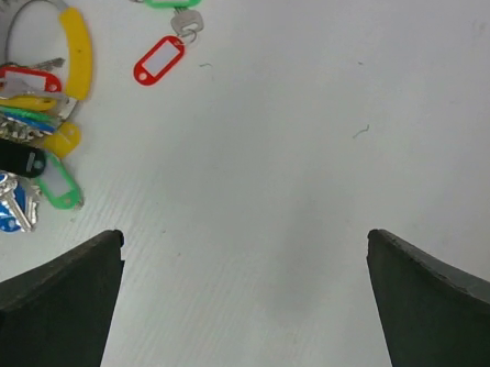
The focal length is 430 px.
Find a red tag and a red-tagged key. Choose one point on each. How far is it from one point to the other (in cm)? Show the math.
Red tag: pixel (164, 56), depth: about 34.1 cm
Red-tagged key: pixel (42, 80), depth: about 33.7 cm
Offset in the image plane: about 9.8 cm
Depth offset = 34.1 - 33.7 = 0.4 cm
Straight-line distance = sqrt(offset in the image plane^2 + depth offset^2) = sqrt(9.8^2 + 0.4^2) = 9.8 cm
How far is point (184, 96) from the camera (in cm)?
33.8
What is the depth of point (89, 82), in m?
0.336
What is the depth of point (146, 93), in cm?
33.8
